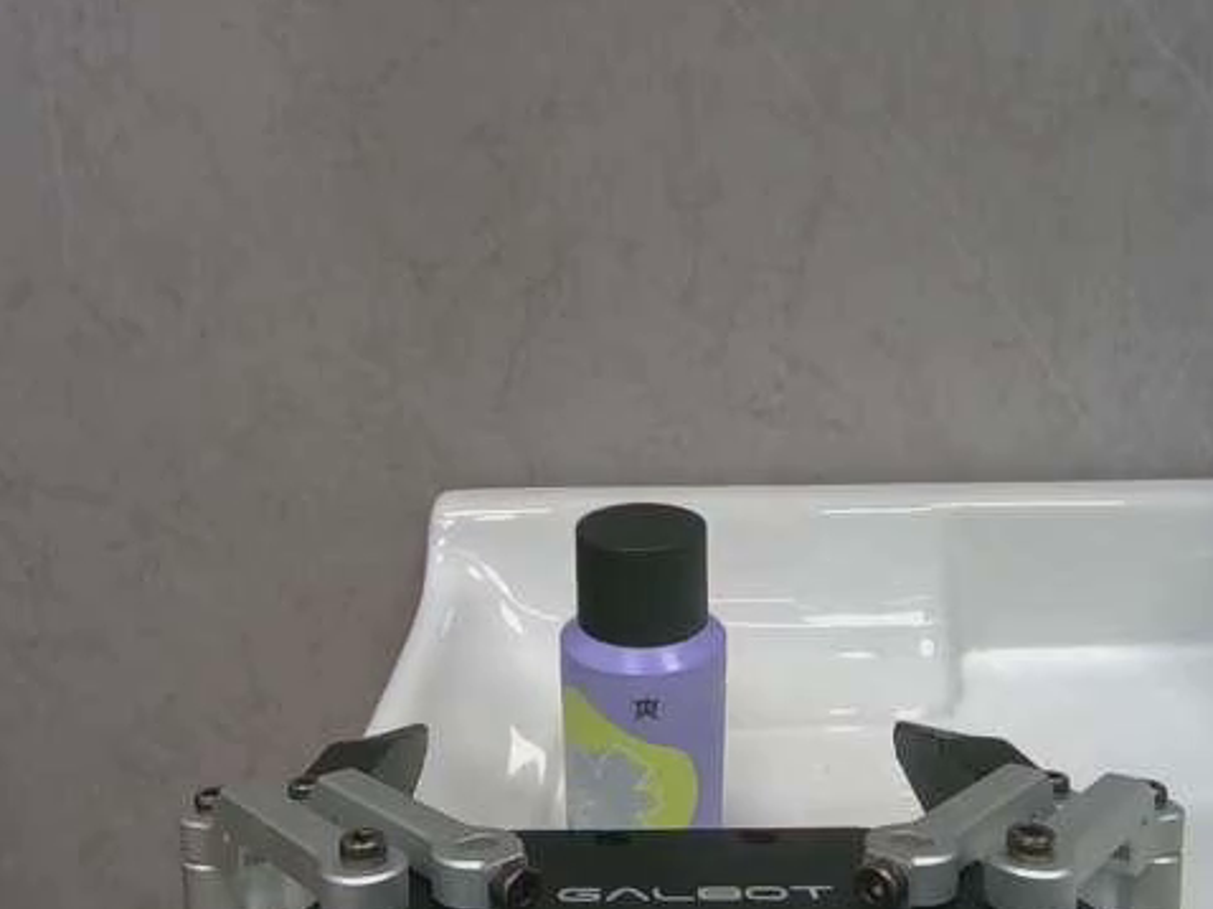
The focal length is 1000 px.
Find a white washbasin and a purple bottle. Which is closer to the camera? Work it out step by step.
White washbasin: pixel (1155, 628), depth ≈ 42.7 cm
Purple bottle: pixel (643, 646), depth ≈ 25.1 cm
Comparison: 25.1 < 42.7
Closer to the camera: purple bottle
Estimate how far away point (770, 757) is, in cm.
37.4
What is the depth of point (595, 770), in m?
0.264
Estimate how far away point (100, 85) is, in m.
0.389
